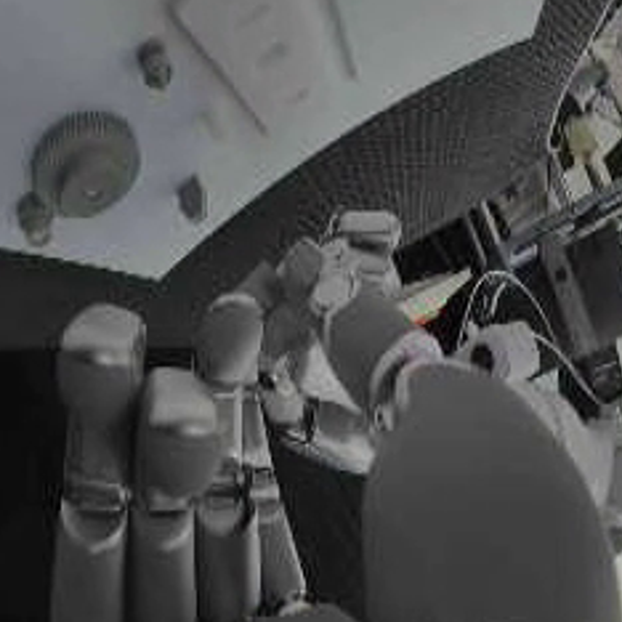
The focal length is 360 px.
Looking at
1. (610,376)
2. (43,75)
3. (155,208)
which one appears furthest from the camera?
(610,376)

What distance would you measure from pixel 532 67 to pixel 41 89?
1.264 feet

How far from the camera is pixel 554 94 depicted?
0.348 meters

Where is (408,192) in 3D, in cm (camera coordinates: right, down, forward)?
(12.7, -12.9, 46.4)

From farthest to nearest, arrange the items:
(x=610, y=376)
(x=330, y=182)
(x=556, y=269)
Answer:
1. (x=610, y=376)
2. (x=556, y=269)
3. (x=330, y=182)

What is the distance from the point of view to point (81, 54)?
5.17 inches

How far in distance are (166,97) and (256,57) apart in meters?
0.051

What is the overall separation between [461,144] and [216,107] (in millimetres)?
304

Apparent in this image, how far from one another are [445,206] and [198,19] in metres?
0.504

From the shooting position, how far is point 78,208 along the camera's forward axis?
177mm

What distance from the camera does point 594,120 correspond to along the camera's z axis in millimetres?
1078

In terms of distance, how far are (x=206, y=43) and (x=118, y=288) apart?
0.765 ft

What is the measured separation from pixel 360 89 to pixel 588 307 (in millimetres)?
1119

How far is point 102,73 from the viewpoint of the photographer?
14.6cm

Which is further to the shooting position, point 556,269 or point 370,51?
point 556,269

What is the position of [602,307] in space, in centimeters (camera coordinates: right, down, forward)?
(93.1, -5.7, 93.8)

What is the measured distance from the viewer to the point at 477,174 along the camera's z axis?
496 mm

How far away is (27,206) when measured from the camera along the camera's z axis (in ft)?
0.554

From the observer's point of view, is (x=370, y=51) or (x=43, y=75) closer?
(x=43, y=75)

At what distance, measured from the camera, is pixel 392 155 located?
1.193ft

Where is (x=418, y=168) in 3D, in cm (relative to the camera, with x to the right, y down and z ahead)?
(12.7, -14.0, 41.4)

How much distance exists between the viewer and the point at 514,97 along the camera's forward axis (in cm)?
33.2

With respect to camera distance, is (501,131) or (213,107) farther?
(501,131)
